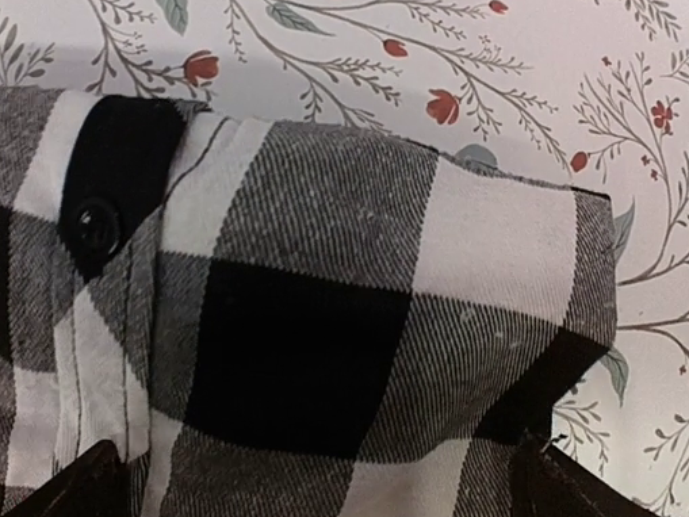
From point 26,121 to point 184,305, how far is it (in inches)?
2.33

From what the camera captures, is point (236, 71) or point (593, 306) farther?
point (236, 71)

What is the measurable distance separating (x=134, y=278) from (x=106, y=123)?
3.4 centimetres

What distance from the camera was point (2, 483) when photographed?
0.085 meters

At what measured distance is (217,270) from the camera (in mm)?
84

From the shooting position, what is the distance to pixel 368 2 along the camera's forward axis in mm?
136

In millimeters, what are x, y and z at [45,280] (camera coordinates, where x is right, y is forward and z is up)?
(-64, 85, -6)

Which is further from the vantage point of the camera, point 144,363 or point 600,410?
point 600,410

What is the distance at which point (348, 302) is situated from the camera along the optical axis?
85 mm

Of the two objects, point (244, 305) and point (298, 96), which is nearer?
point (244, 305)

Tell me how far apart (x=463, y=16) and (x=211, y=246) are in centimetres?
11.8

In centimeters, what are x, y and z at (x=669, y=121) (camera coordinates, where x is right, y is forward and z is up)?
(13.2, 14.9, 5.2)

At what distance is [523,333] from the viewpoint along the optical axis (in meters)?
0.087

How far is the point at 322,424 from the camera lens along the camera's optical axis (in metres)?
0.087

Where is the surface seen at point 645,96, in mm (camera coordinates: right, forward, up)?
(119, 147, 61)

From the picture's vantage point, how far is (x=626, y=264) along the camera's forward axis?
14.6 centimetres

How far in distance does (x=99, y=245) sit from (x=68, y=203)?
0.012 meters

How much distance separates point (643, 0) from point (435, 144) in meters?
0.127

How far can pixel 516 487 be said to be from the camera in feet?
0.308

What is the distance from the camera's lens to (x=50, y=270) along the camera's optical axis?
0.085m
